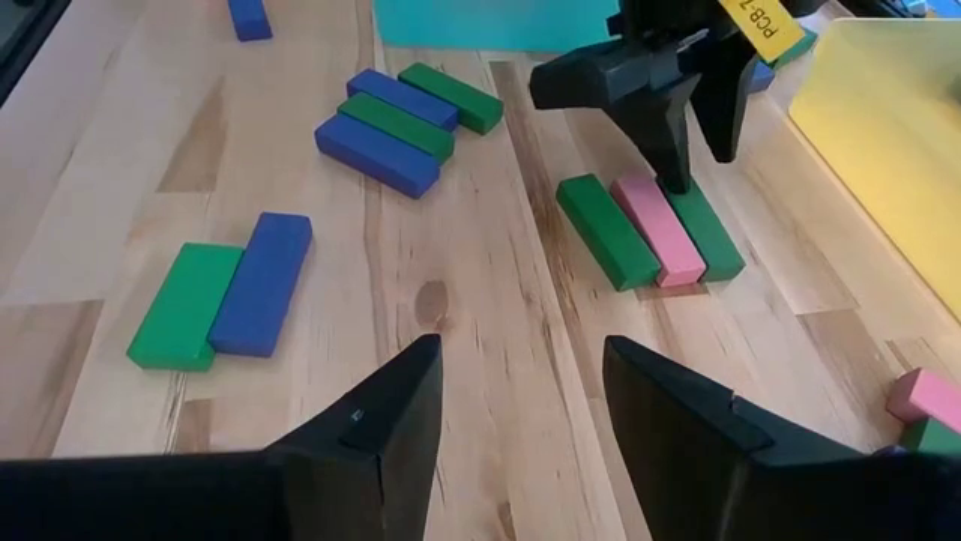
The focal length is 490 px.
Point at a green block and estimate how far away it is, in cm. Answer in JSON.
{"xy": [168, 346], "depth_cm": 20.5}
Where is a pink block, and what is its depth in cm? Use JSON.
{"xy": [635, 193], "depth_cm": 29.0}
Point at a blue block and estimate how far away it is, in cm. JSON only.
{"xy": [248, 323], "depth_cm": 21.4}
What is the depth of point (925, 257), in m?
0.286
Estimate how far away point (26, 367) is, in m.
0.207
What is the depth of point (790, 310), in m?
0.268
